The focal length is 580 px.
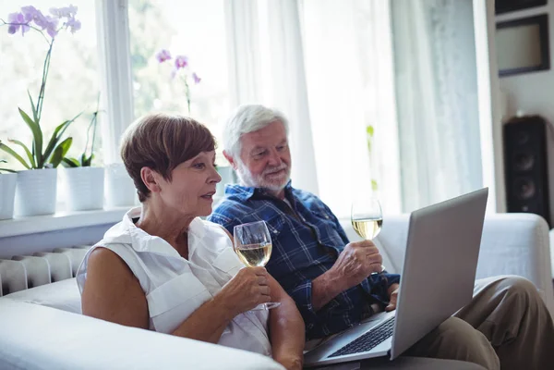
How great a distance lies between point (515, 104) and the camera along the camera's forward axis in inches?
203

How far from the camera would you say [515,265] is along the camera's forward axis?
2.21m

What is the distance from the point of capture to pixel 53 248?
2021 mm

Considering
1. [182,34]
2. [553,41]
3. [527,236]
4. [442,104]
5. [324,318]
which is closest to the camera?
[324,318]

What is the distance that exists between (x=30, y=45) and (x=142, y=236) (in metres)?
1.11

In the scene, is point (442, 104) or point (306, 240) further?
point (442, 104)

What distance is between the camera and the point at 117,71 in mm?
2416

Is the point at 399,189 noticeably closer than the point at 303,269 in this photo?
No

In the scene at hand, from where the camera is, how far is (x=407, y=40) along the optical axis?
3.80 meters

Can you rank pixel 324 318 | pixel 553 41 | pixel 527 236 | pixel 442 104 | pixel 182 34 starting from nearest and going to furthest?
pixel 324 318
pixel 527 236
pixel 182 34
pixel 442 104
pixel 553 41

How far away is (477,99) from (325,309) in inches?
87.1

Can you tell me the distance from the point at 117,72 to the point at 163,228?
1125mm

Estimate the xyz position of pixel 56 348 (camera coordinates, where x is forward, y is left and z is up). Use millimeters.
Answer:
(1060, 400, -296)

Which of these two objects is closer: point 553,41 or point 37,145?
point 37,145

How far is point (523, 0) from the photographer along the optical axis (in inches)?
196

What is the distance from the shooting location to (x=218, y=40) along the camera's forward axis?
2941 millimetres

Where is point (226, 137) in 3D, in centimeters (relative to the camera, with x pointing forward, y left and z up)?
(211, 18, 17)

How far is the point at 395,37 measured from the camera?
3.82 meters

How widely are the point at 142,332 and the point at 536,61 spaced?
15.9ft

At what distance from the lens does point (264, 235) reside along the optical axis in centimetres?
137

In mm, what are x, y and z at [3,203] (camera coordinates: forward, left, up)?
(1807, 849, -56)

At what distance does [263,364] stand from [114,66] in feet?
5.90

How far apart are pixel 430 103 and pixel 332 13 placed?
91cm
